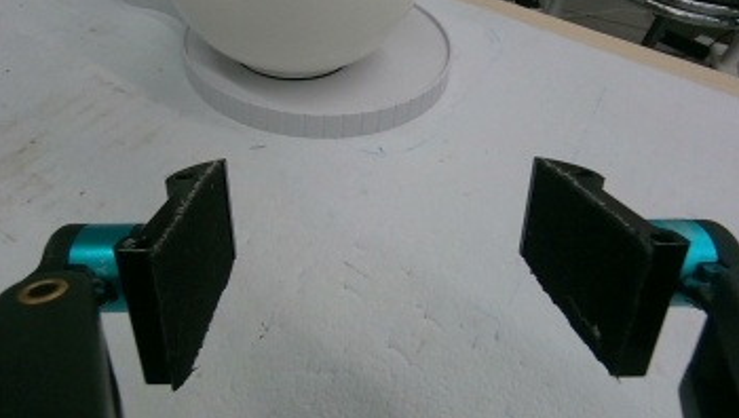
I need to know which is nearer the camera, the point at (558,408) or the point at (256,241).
Weighing the point at (558,408) against the point at (256,241) for camera distance, the nearer is the point at (558,408).

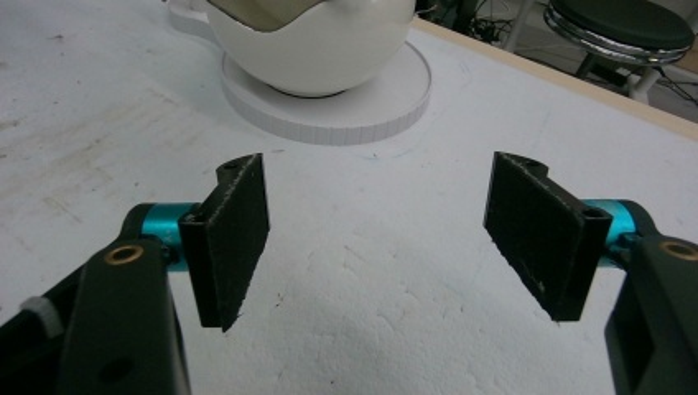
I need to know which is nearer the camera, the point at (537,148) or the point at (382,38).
Weighing the point at (537,148) against the point at (382,38) for camera distance, the nearer is the point at (382,38).

